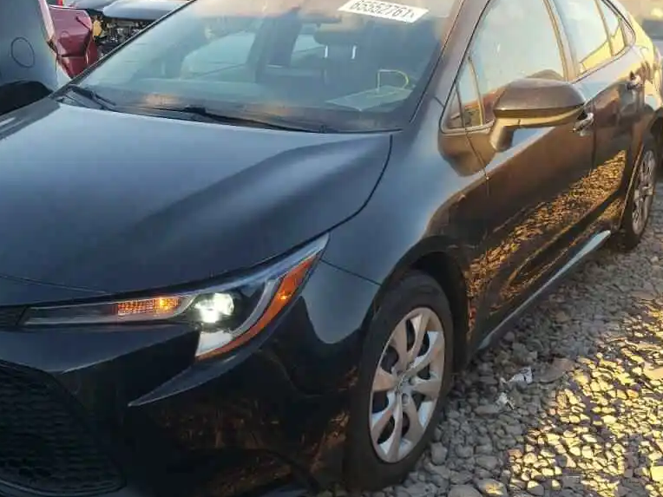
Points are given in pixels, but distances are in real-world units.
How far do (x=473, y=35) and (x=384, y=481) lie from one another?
64.7 inches

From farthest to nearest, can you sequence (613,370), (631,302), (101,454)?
(631,302), (613,370), (101,454)

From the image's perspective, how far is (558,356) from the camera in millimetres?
3849

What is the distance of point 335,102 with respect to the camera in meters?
3.00

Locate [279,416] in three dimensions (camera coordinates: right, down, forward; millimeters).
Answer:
(-137, 444, 2204)

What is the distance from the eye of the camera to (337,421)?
92.1 inches

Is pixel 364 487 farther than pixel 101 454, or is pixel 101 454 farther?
pixel 364 487

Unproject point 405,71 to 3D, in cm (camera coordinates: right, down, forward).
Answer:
(26, -62, 302)

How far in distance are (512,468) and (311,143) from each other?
1.34 metres

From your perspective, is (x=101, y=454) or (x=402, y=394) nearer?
(x=101, y=454)

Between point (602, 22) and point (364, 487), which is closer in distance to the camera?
point (364, 487)

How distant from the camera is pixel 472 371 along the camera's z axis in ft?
12.0

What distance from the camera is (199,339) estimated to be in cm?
209

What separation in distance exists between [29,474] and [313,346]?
85 centimetres

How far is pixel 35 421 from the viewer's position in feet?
6.90

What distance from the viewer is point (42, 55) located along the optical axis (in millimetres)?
5015

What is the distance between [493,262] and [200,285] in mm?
1352

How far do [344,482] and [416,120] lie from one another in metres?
1.19

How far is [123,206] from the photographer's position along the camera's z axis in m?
2.34

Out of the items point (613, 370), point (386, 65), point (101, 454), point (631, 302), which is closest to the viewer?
point (101, 454)

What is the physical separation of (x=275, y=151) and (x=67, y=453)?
1114mm

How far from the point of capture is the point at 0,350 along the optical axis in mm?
2053

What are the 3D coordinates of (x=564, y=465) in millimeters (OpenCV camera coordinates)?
(816, 765, 3026)
